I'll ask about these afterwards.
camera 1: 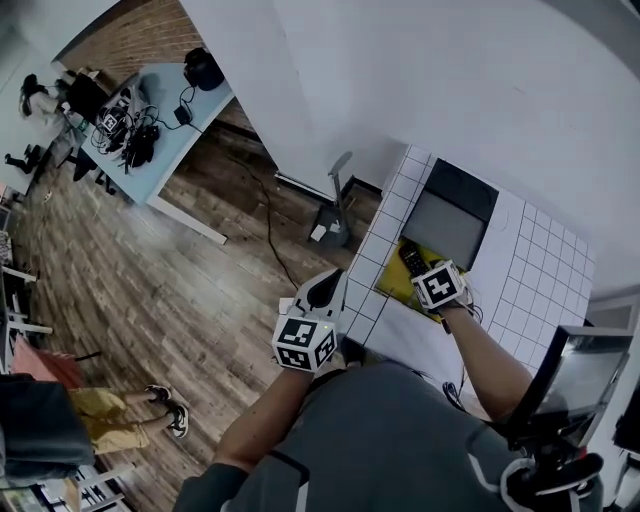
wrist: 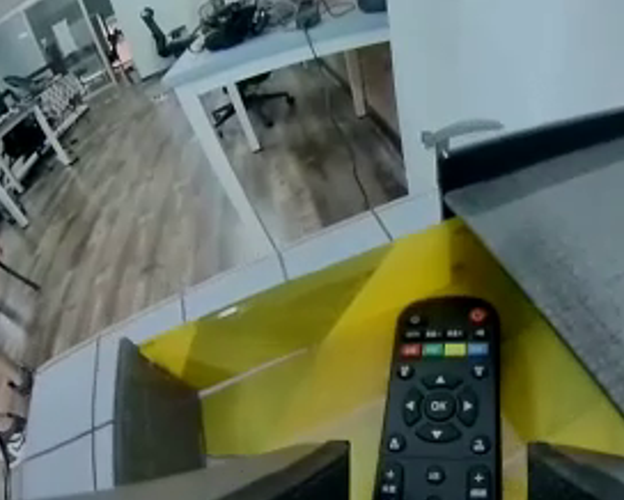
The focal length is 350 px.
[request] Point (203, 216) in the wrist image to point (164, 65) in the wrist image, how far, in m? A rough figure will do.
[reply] They're about 4.8 m apart.
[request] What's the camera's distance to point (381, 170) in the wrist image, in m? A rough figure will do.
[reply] It's roughly 1.8 m from the lens.
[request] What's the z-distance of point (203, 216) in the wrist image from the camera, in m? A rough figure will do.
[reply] Maybe 2.0 m.
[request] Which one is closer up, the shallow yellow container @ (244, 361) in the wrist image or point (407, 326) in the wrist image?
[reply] Point (407, 326) in the wrist image, by the look of it.
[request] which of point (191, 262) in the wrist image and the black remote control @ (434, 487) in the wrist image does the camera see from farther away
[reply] Point (191, 262) in the wrist image is farther.
